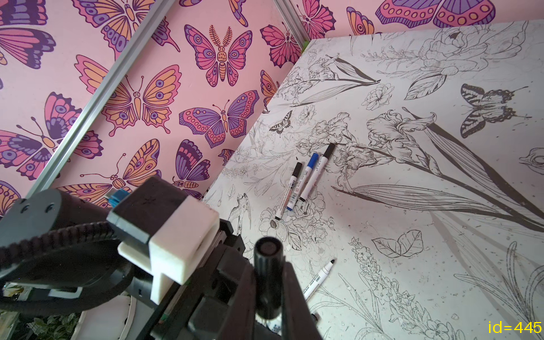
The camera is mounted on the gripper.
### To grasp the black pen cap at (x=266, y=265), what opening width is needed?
1.1cm.

